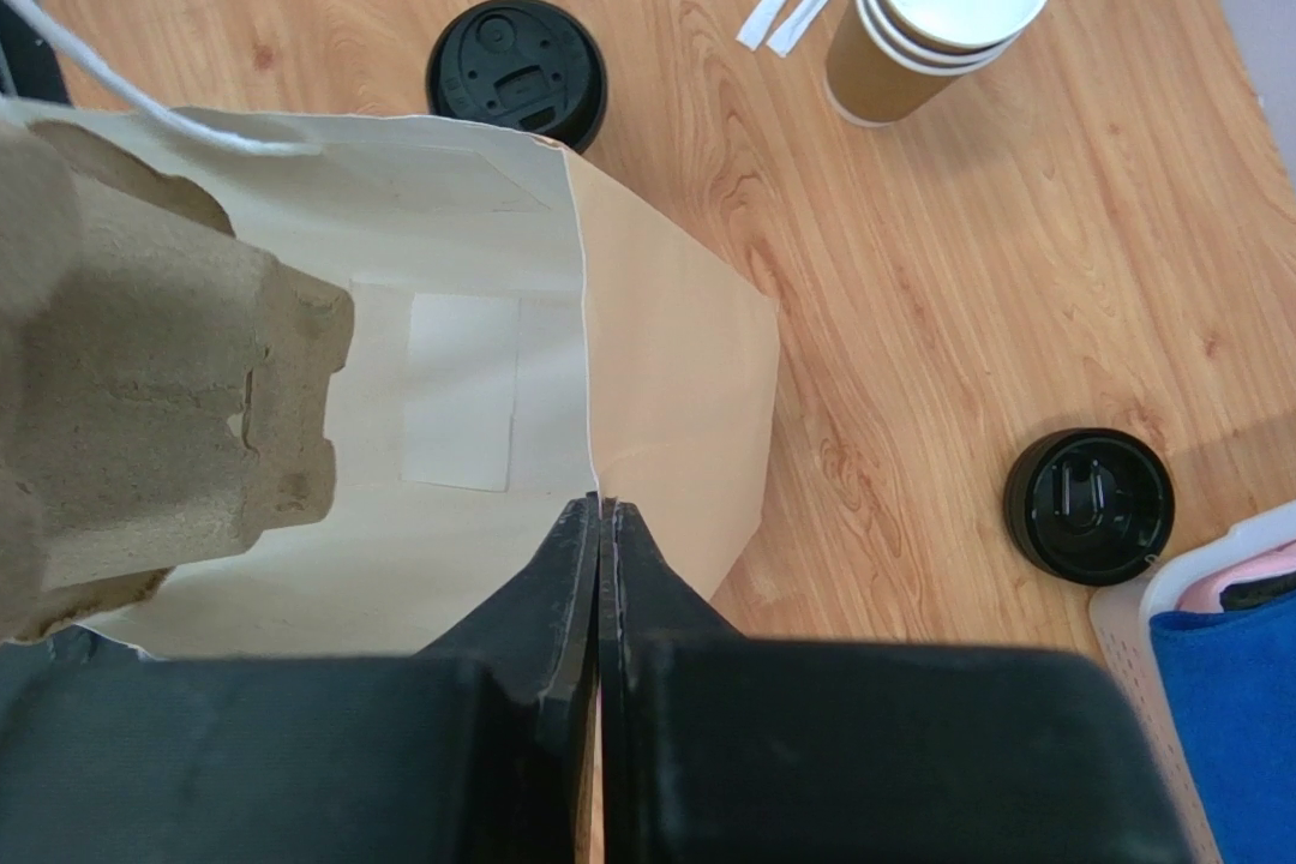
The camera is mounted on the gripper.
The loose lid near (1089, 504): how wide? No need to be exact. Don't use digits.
Nine centimetres
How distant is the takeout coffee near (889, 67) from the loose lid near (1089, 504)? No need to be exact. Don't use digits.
Twenty-seven centimetres
